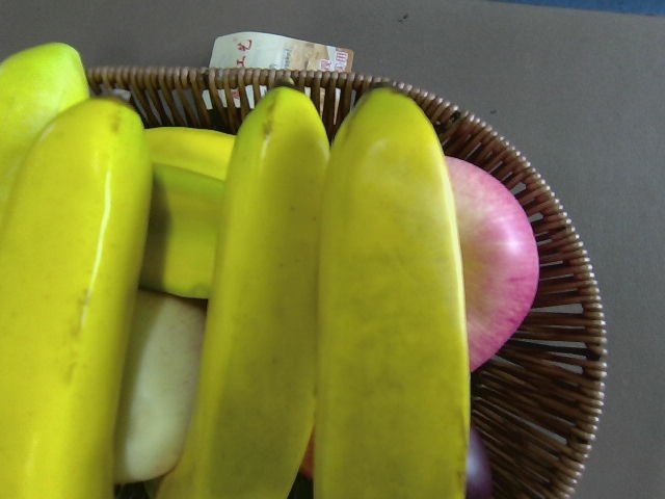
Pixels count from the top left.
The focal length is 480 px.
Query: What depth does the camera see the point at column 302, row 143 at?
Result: 14.6 cm
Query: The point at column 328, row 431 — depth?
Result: 10.7 cm
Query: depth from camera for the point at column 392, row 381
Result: 10.1 cm
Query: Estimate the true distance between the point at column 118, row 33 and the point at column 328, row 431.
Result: 24.1 cm
